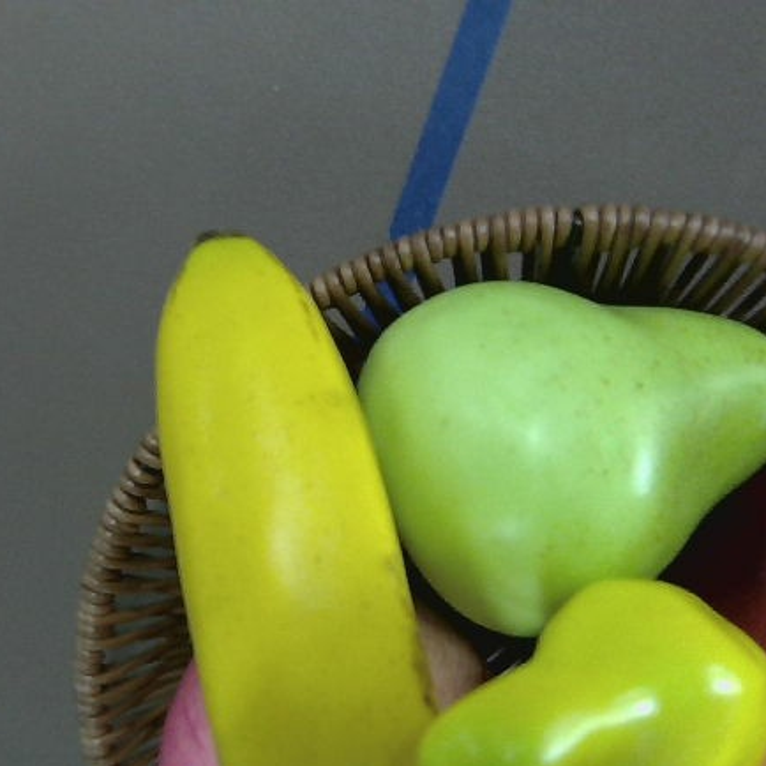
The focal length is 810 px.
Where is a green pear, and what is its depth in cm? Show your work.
Pixel: (558, 433)
Edges: (516, 283), (658, 573)
Size in the image = √((658 - 516)² + (573 - 283)²) = 323 px
Actual size ≈ 6.2 cm
Depth = focal length × actual size / size in the image = 810 × 6.2 / 323 = 15.5 cm
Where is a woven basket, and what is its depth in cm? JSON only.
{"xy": [613, 255], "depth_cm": 17.8}
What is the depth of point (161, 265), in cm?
23.0
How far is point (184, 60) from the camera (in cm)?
21.7
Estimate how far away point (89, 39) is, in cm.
21.9
